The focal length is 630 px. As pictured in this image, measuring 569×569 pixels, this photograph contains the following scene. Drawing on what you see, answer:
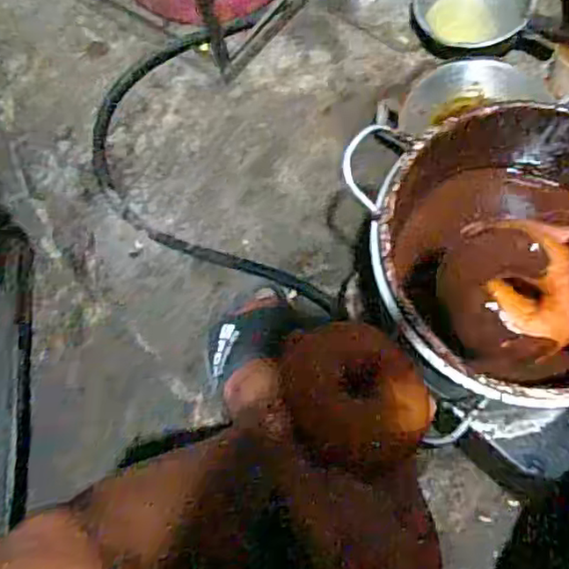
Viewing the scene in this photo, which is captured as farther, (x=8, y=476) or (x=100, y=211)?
(x=100, y=211)

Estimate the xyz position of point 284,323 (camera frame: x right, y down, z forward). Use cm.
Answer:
(0.8, 3.9, 80.1)

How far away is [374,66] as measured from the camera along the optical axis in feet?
3.20

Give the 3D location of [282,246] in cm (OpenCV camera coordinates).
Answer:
(0.4, -6.1, 89.9)

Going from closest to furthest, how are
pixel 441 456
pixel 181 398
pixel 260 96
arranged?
pixel 441 456, pixel 181 398, pixel 260 96

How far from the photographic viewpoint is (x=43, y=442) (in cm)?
87.0

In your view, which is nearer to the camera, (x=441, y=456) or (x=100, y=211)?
(x=441, y=456)

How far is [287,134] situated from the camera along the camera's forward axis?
37.19 inches

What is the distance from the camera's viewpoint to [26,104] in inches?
39.85

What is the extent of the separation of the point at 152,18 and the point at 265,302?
1.819ft

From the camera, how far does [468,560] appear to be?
2.444 feet

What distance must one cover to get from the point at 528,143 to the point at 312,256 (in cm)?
38.9

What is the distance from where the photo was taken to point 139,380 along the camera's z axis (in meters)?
0.88

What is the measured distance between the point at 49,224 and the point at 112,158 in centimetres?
12.7

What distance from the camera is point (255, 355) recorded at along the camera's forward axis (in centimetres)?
79.0

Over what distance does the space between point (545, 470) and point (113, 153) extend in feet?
2.39

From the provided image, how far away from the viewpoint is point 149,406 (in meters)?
0.87

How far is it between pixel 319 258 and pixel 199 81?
1.178 feet

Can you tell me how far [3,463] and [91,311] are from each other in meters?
0.20

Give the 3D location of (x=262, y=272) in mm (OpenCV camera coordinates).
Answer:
(-22, -26, 897)

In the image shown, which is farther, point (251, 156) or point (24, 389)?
point (251, 156)

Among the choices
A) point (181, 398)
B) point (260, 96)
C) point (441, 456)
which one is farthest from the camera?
point (260, 96)

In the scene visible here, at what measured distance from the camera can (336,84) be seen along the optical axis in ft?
3.17
